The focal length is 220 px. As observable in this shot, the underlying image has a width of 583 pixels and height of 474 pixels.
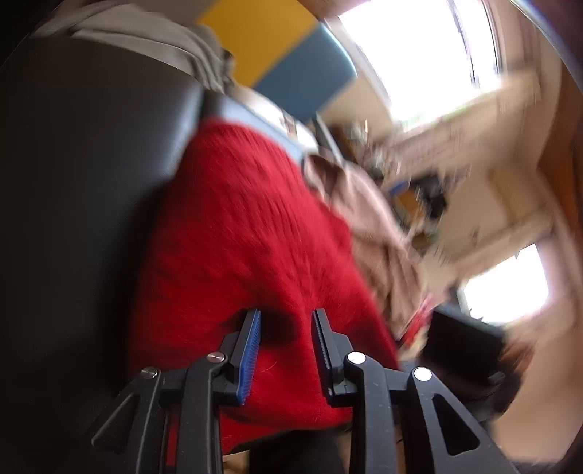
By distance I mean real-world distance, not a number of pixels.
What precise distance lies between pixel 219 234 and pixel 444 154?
204.6 centimetres

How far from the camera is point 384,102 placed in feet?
4.051

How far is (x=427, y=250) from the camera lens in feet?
8.503

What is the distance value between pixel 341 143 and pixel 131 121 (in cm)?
137.3

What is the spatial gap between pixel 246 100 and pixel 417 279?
2.547ft

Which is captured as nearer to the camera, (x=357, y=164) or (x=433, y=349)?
(x=433, y=349)

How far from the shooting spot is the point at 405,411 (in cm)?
5.7

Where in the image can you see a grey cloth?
(157, 44)

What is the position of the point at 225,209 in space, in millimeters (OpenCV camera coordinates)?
(-37, -26, 129)

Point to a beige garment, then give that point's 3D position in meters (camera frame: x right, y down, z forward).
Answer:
(379, 233), at (0.212, -0.044, 0.482)

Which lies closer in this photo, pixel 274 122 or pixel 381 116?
pixel 274 122

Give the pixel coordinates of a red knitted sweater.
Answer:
(241, 233)

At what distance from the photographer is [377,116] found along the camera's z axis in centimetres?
133.7

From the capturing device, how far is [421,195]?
2.196 m

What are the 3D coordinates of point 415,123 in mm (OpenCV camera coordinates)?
(1018, -1028, 1343)

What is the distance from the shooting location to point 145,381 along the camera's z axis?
60 mm

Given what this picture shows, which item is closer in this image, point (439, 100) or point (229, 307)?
point (229, 307)

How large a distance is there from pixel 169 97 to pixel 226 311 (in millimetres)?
321

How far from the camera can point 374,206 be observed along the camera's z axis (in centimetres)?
50.4

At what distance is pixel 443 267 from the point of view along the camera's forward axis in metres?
2.414
